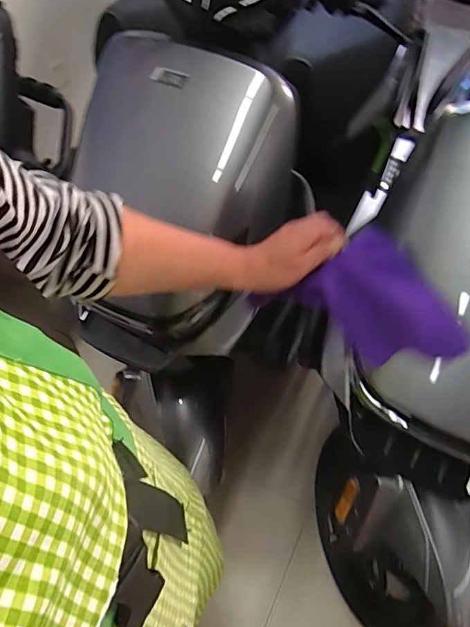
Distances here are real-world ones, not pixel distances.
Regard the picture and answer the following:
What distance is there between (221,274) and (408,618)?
82.2 cm

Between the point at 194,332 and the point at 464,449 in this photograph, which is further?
the point at 194,332

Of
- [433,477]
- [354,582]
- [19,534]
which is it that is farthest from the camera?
[354,582]

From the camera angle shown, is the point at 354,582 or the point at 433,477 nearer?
the point at 433,477

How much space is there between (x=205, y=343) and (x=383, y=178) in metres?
0.969

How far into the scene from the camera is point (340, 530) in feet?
2.992

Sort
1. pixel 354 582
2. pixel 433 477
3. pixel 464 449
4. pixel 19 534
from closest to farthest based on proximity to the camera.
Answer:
pixel 19 534 → pixel 464 449 → pixel 433 477 → pixel 354 582

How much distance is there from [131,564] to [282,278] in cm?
29.0

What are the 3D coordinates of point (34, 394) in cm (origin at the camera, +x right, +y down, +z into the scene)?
(-9.2, 3.6, 22.2)

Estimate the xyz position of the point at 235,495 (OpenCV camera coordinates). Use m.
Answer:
(0.003, 0.467, 1.268)

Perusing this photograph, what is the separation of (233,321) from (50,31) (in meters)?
1.294

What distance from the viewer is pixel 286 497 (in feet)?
4.068

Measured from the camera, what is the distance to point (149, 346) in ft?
2.833

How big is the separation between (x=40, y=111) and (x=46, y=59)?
72.6 centimetres

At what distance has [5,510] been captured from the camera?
0.557 feet

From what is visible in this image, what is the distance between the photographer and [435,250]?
2.995 ft

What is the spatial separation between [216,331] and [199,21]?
45.1 cm

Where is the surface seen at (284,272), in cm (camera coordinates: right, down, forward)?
(5.3, -4.5, 48.5)

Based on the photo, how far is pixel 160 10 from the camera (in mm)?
1014

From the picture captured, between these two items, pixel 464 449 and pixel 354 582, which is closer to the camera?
pixel 464 449

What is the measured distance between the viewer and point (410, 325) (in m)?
0.521

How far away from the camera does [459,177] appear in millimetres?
748

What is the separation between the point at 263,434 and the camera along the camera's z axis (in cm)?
124.8
